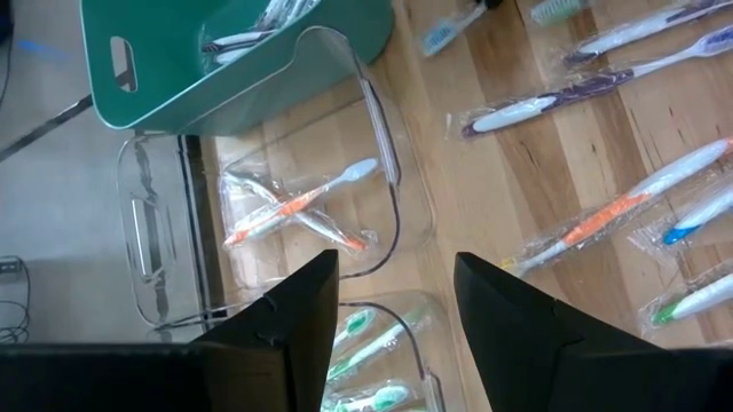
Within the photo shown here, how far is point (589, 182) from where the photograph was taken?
0.263m

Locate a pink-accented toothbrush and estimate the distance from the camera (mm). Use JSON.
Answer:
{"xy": [300, 205], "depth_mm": 355}

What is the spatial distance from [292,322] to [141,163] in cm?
37.9

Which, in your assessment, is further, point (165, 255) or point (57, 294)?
point (57, 294)

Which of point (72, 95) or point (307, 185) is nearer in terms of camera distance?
point (307, 185)

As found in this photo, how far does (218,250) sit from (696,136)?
0.426 m

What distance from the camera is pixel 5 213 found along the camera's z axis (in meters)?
2.515

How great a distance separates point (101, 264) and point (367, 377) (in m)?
2.237

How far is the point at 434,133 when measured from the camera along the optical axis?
1.037 ft

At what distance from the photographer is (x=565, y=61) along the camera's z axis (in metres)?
0.274

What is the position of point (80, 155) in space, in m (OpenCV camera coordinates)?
(-1.690, -0.319, 2.151)

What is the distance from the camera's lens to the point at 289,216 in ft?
1.188

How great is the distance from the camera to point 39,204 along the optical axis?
2.327 m

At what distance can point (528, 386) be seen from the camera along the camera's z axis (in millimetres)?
68

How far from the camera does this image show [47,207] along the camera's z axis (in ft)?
7.498

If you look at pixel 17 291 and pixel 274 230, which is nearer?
pixel 274 230

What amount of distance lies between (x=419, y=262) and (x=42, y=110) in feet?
9.981

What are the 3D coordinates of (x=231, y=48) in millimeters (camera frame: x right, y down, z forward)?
(-147, -173, 397)
